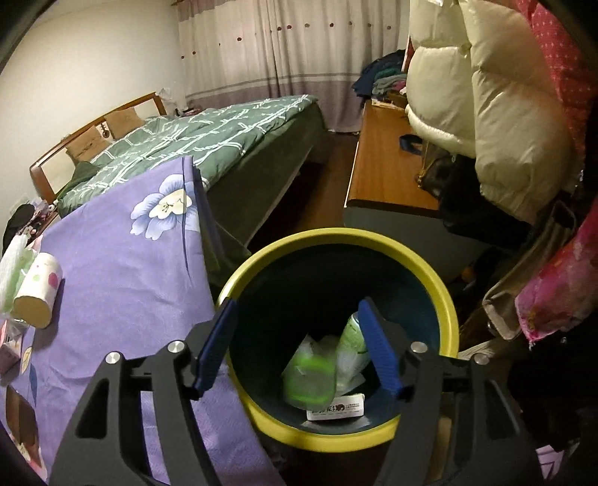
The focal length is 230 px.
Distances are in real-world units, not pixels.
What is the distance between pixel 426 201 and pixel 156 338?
60.1 cm

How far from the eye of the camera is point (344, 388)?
0.274m

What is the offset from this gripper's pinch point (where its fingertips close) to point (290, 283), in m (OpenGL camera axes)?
(-0.009, -0.012, -0.160)

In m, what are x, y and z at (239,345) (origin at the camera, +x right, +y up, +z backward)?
(-0.061, -0.106, -0.221)

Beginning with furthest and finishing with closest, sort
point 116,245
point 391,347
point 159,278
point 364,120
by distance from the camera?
point 364,120
point 116,245
point 159,278
point 391,347

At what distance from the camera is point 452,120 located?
19.0 cm

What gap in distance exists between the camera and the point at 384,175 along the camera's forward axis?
62.2cm

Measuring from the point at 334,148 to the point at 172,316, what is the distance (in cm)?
250.6

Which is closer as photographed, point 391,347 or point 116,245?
point 391,347

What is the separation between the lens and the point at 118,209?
0.934 feet

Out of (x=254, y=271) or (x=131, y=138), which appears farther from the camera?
(x=131, y=138)

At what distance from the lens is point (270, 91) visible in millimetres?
2491

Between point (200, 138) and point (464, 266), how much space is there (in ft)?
4.526

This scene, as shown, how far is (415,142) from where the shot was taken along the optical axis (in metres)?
0.759

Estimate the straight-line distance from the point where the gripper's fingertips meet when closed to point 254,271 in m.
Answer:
0.132

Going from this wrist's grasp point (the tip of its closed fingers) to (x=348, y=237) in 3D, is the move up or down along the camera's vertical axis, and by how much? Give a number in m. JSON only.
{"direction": "up", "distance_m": 0.046}

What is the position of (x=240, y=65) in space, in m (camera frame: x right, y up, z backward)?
(-0.748, 2.386, -2.302)

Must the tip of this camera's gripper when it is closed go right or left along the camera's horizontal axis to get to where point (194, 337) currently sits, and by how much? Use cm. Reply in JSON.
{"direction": "left", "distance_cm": 4.3}

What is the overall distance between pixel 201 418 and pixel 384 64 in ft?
8.364

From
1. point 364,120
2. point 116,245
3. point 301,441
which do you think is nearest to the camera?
point 301,441

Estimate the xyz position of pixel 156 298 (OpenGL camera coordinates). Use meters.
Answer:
(-0.123, -0.046, -0.170)

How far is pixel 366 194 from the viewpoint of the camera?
555mm

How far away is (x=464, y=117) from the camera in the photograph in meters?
0.172

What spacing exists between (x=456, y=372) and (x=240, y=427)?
12.7 cm

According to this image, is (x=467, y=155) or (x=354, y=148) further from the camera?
(x=354, y=148)

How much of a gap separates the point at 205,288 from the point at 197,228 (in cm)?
8.7

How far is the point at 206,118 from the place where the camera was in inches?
65.96
